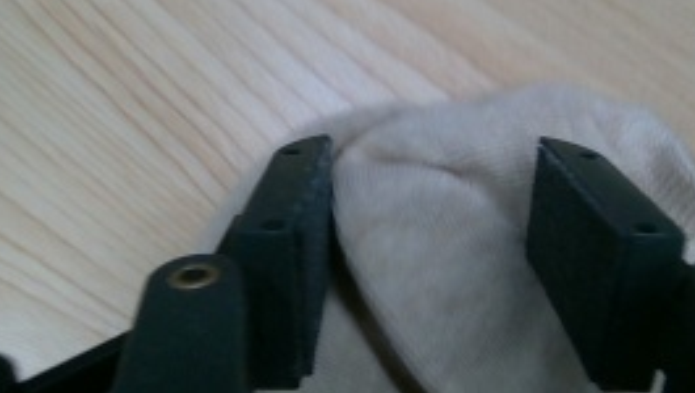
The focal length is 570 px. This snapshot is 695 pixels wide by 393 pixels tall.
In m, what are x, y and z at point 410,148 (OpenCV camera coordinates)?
(0.011, -0.009, 0.102)

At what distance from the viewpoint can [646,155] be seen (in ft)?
0.345

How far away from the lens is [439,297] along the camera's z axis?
92 millimetres

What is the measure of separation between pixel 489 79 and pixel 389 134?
44 mm

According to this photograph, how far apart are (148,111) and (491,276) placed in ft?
0.266

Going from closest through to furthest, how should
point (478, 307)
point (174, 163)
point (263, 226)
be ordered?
point (263, 226), point (478, 307), point (174, 163)

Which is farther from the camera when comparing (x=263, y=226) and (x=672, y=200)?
(x=672, y=200)

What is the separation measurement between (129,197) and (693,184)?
108 millimetres

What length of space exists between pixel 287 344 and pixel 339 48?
0.083m

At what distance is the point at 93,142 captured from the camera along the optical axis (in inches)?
4.83

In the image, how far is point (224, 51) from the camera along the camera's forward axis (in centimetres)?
13.4

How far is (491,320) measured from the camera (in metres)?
0.091

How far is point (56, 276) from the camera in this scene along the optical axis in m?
0.111

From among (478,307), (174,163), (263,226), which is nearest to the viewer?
(263,226)

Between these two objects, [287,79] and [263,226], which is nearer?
[263,226]

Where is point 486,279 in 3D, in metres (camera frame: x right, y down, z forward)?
(0.023, 0.014, 0.094)

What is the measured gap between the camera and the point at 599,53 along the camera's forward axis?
0.139 meters

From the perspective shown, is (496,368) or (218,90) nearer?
(496,368)

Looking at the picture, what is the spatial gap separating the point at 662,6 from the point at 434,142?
0.094 metres

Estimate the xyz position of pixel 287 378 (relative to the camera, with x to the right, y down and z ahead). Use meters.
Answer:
(-0.007, 0.023, 0.074)

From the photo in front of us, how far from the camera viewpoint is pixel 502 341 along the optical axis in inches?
3.53

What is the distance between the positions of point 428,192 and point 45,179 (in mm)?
77

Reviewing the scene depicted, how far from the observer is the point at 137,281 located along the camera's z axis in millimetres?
111
